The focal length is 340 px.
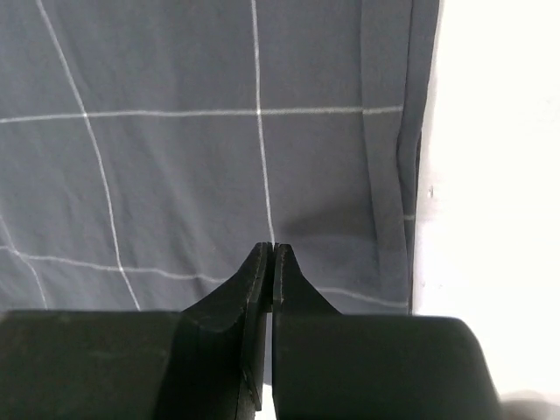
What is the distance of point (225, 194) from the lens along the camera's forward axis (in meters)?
0.167

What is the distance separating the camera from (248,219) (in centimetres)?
16.8

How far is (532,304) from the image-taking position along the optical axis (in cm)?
14.4

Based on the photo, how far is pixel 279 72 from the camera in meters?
0.135

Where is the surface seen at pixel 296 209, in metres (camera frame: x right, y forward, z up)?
(0.004, 0.157, -0.001)

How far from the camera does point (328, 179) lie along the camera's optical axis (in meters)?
0.146

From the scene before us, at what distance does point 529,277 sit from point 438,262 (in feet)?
0.115

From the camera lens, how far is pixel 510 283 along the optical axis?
14.2 cm

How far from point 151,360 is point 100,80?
16.9 cm

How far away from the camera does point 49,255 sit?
22.6 cm

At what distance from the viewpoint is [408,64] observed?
0.387ft

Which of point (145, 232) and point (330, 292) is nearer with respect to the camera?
point (330, 292)

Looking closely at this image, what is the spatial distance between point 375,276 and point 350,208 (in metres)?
0.034

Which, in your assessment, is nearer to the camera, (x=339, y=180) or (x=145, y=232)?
(x=339, y=180)

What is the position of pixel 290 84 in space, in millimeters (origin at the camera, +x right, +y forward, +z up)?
(1, 135, 49)

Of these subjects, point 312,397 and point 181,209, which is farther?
point 181,209

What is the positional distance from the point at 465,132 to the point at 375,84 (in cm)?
3.6

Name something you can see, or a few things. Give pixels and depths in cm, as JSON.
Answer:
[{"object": "table", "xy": [490, 175], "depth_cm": 12.6}, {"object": "cloth", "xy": [175, 175], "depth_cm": 17.2}]
